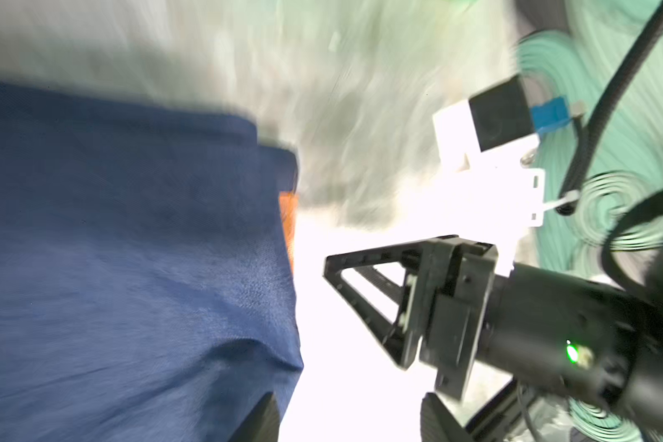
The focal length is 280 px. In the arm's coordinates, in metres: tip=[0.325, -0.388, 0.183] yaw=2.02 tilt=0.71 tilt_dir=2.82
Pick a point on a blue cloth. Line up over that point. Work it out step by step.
Blue cloth: pixel (126, 336)
Going straight down, the gripper lands at: (243, 313)
Offset right in the picture ≈ -0.076 m
Offset up in the picture ≈ -0.002 m
Picture right, in the arm's axes = (cos(yaw), sin(yaw)) = (cos(2.02), sin(2.02)) = (-0.434, 0.901)
Picture up, in the arm's axes = (-sin(yaw), cos(yaw)) = (-0.901, -0.434)
Move = offset right × picture right + offset up × picture up = -0.076 × (-0.434, 0.901) + (-0.002) × (-0.901, -0.434) = (0.035, -0.068) m
New position = tip + move = (0.325, -0.388) + (0.035, -0.068) = (0.360, -0.456) m
Length of the move = √(0.035² + (-0.068)²) = 0.076 m
Lined up before moving (within 0.02 m)? 0.076 ≥ 0.02, so no
